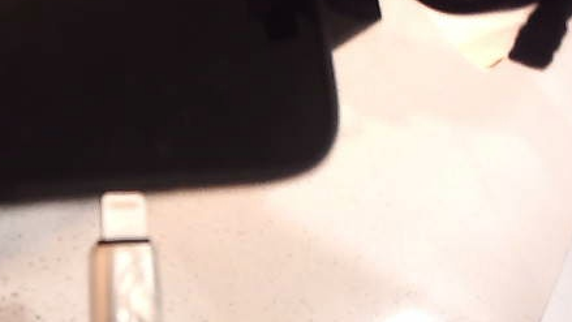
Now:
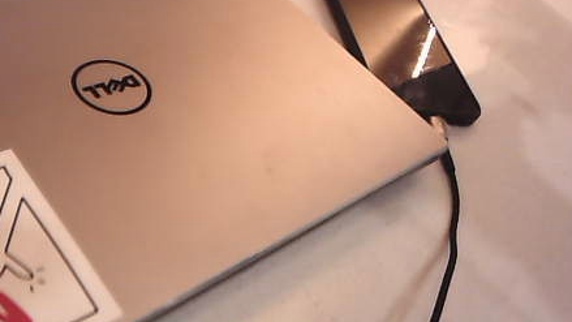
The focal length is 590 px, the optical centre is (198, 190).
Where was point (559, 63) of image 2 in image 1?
hidden
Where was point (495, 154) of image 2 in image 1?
hidden
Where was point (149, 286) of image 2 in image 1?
out of view
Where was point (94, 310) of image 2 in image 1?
out of view
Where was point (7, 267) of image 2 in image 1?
out of view
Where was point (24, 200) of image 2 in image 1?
out of view
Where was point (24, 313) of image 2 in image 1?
out of view
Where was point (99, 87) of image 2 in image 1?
out of view
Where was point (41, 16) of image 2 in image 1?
out of view
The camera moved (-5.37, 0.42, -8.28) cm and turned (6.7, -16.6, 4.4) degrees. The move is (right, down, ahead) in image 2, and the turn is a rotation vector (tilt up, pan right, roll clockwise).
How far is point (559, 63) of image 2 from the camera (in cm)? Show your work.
In image 1: hidden, so can't triangulate
Depth by eye ≈ 49.7 cm
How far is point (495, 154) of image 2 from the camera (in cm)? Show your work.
In image 1: hidden, so can't triangulate
Depth by eye ≈ 38.8 cm
